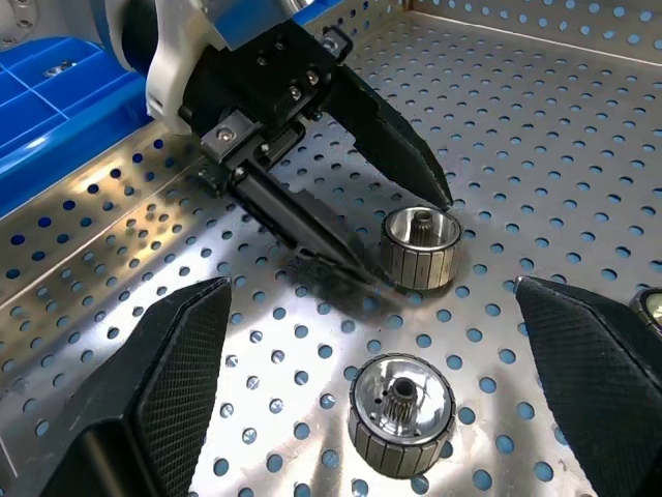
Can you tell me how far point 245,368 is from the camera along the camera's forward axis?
7.32 inches

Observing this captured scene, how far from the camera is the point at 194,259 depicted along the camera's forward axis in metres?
0.23

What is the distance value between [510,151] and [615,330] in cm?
19.6

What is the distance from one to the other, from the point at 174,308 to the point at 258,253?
0.481 ft

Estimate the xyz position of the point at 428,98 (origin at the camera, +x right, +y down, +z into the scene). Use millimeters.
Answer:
(72, -107, 285)

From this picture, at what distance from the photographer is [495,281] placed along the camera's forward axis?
0.19 metres

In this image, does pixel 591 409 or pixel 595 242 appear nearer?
pixel 591 409

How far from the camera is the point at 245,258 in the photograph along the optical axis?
0.733ft

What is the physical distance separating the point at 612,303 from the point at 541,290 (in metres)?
0.01

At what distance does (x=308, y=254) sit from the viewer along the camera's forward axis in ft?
0.56

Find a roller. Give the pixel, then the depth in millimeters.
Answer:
(402, 413), 136 millimeters

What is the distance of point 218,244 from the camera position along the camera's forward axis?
9.14 inches

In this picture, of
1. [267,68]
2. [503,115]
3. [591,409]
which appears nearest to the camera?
[591,409]

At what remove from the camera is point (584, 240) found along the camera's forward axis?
19.9cm

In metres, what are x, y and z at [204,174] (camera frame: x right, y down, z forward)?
(-0.046, -0.029, 0.154)

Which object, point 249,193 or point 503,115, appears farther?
point 503,115

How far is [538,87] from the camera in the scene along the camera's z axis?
0.902ft

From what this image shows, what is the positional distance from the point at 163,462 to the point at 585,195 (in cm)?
23.0
